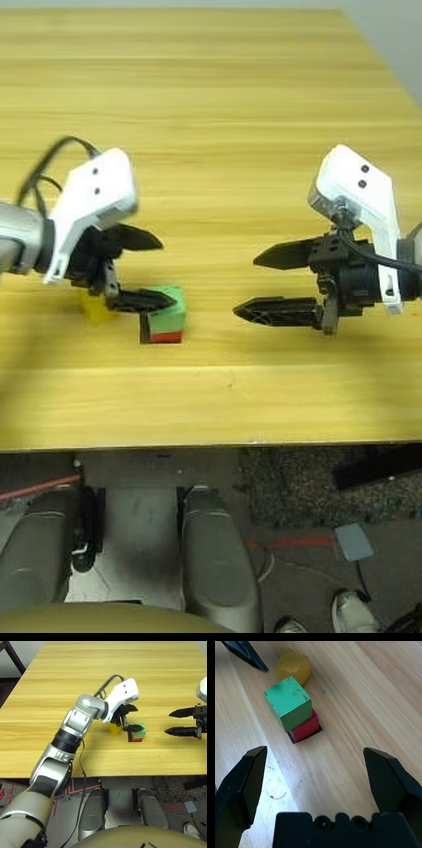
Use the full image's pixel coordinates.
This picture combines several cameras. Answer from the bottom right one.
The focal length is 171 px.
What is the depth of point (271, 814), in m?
0.215
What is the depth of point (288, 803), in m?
0.219
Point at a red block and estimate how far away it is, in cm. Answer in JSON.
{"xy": [305, 727], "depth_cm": 22.7}
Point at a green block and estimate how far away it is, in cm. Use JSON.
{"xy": [288, 702], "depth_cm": 18.8}
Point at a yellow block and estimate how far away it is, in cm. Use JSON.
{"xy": [292, 667], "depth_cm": 25.6}
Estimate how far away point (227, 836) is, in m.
0.074
